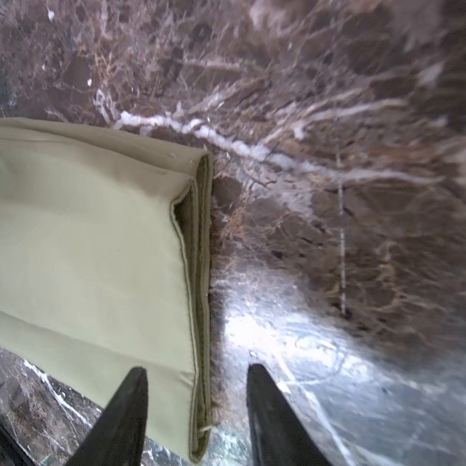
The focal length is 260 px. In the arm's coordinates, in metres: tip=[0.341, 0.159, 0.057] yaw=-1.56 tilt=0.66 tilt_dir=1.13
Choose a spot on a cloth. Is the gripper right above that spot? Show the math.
Cloth: pixel (79, 206)
Going straight down, the gripper lands at: (246, 324)
Gap right in the image ≈ -0.104 m
Gap up in the image ≈ 0.051 m
Image right, in the arm's axes = (cos(yaw), sin(yaw)) = (cos(-1.56), sin(-1.56)) = (0.011, -1.000)
Image up, in the arm's axes = (-sin(yaw), cos(yaw)) = (1.000, 0.011)
Move = gap right × image right + gap up × image up = -0.104 × (0.011, -1.000) + 0.051 × (1.000, 0.011) = (0.050, 0.105) m
Target = tip + move = (0.341, 0.159) + (0.050, 0.105) = (0.391, 0.264) m
Length of the move = √(0.050² + 0.105²) = 0.116 m
Lined up (within 0.02 m)? 0.116 ≥ 0.02, so no
